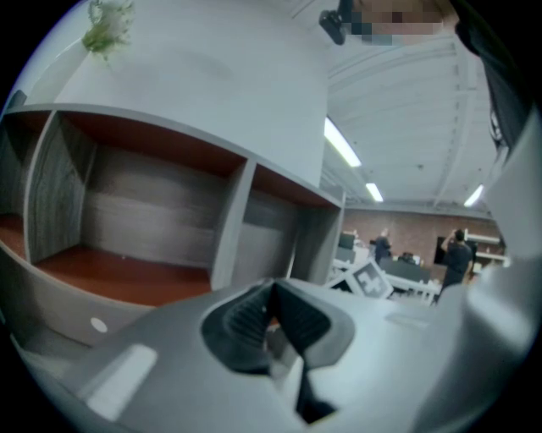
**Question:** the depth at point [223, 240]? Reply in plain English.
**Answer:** Relative to the camera, point [223, 240] sits at a depth of 0.168 m.

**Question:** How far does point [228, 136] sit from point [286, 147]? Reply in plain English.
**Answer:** Between point [286, 147] and point [228, 136], the distance is 0.181 m.

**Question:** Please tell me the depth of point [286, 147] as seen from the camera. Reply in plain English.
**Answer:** The estimated depth of point [286, 147] from the camera is 0.365 m.

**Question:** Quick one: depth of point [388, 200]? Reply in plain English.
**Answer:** The distance from the camera to point [388, 200] comes out to 3.476 m.

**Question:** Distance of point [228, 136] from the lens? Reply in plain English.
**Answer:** Along the camera's viewing axis, point [228, 136] is 0.265 m out.

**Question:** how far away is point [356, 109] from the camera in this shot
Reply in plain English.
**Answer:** The picture puts point [356, 109] at a depth of 1.200 m.

